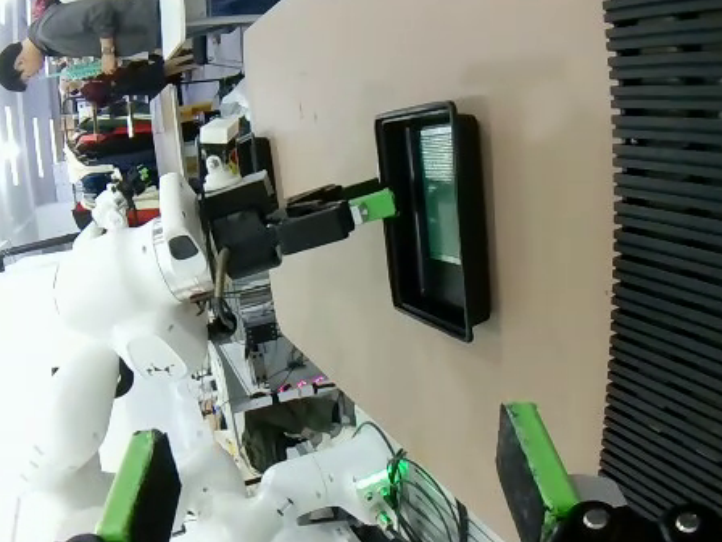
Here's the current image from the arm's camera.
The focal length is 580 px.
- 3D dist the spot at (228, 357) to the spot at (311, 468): 83.5 inches
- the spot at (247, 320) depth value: 114.2 inches
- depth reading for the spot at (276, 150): 37.5 inches
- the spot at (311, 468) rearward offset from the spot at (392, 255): 19.7 inches
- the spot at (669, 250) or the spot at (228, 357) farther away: The spot at (228, 357)
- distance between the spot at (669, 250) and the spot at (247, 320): 107.8 inches
